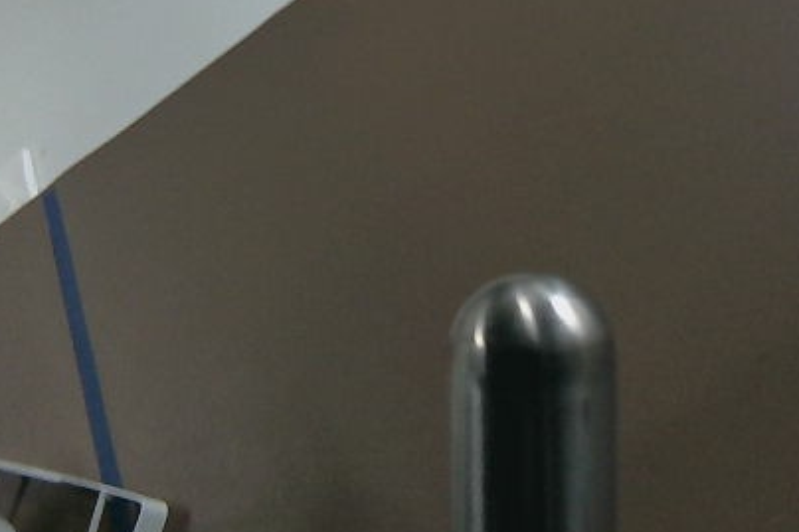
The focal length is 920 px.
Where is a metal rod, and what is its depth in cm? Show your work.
Position in the image: (532, 351)
Endpoints: (453, 465), (612, 465)
Apparent size = 612 − 453 = 159 px
Actual size ≈ 1.8 cm
Depth = focal length × actual size / apparent size = 920 × 1.8 / 159 = 10.4 cm
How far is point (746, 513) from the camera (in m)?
0.293
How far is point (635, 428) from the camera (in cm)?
32.2
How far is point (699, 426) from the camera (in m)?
0.312
